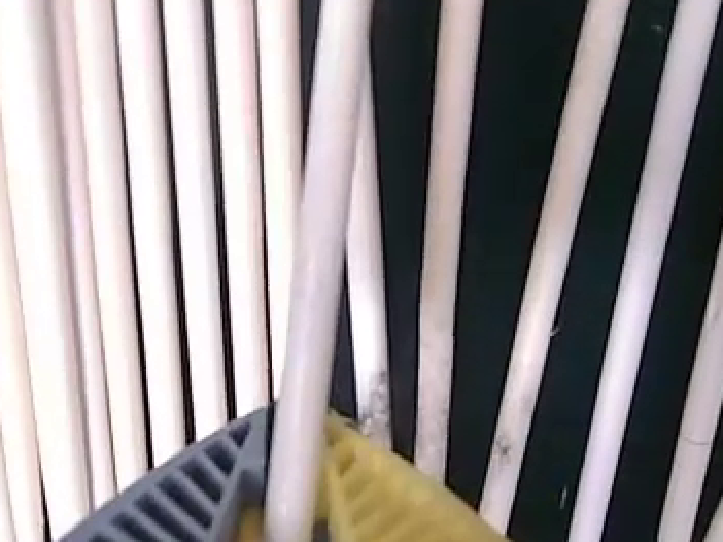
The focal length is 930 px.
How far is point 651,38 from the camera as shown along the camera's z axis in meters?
0.130

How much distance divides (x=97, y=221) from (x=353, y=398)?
5.0 centimetres

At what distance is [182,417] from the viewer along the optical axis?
6.10 inches

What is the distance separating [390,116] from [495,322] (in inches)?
1.48

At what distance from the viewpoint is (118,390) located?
0.152 metres

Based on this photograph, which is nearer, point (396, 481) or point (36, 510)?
point (396, 481)

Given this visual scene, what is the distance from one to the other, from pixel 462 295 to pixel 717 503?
0.063 m

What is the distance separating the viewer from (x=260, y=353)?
5.71 inches

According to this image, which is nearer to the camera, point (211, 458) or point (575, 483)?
point (211, 458)

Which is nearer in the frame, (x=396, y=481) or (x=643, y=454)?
(x=396, y=481)

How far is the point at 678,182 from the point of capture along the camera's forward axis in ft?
0.438

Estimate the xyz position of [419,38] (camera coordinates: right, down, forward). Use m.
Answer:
(0.008, -0.032, 0.130)

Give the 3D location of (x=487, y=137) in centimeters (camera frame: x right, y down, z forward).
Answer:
(1.8, -1.9, 13.7)

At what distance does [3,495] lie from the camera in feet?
0.518

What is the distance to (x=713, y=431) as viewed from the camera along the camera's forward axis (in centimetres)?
15.6

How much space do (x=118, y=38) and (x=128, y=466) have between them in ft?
0.236

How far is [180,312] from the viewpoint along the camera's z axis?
0.148 m
